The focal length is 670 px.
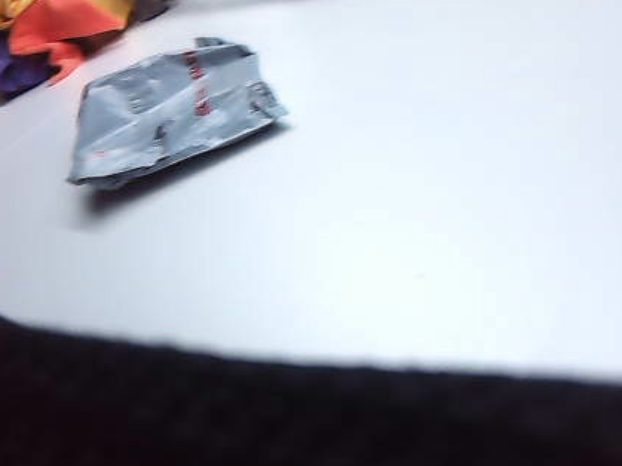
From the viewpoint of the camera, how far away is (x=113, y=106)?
0.77 meters

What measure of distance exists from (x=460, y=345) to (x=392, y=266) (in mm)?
91

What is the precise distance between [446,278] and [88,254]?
370mm

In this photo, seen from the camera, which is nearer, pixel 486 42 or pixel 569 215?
pixel 569 215

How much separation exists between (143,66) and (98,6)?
61.1 cm

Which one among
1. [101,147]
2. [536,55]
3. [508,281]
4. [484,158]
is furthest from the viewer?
[101,147]

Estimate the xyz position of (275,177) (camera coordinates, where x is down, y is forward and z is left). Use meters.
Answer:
(-0.050, 0.603, 0.032)

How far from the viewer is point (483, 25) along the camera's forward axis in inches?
26.66

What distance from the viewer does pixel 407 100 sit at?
61.4 centimetres

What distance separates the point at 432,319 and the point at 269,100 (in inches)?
14.70

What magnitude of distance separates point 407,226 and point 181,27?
2.913 feet

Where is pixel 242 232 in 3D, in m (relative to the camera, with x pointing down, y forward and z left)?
(-0.001, 0.549, 0.055)

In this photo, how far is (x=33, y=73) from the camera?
1336 mm

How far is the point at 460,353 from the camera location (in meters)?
0.35

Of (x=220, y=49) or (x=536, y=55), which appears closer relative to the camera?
(x=536, y=55)

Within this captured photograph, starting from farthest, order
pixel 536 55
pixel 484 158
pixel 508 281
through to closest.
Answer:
pixel 536 55 → pixel 484 158 → pixel 508 281

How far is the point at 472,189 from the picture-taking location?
0.46 meters

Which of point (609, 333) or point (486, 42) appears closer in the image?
point (609, 333)

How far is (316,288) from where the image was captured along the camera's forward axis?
0.45 metres

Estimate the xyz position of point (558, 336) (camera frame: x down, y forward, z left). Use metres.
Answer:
(0.051, 0.329, -0.123)

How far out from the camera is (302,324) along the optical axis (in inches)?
16.66

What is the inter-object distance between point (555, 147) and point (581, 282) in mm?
140

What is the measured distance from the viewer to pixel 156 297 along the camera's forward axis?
20.65 inches
